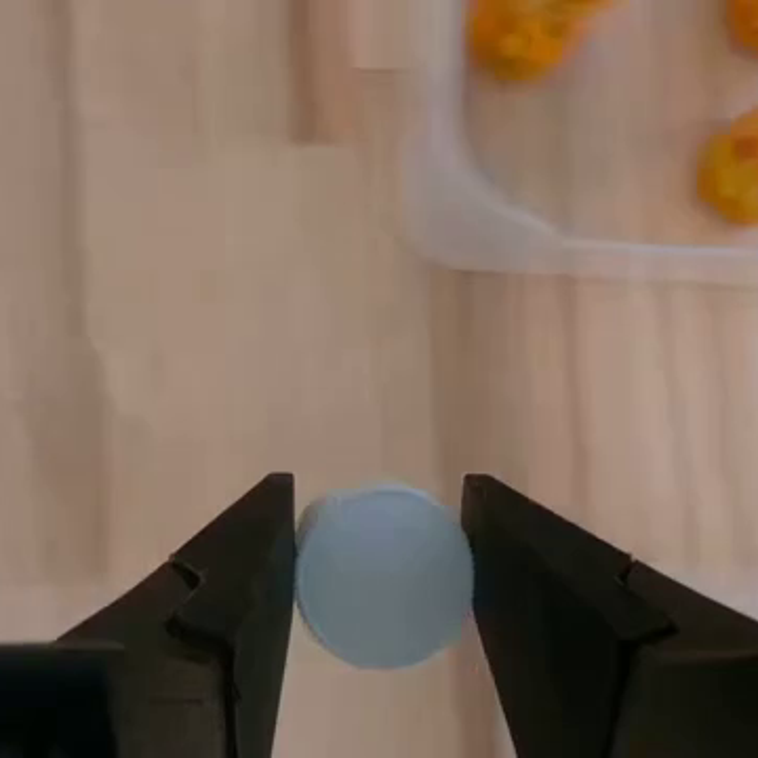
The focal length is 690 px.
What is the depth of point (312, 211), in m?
0.23
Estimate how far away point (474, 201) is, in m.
0.24
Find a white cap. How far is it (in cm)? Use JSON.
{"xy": [384, 577], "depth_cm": 9.6}
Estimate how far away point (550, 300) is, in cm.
23.8
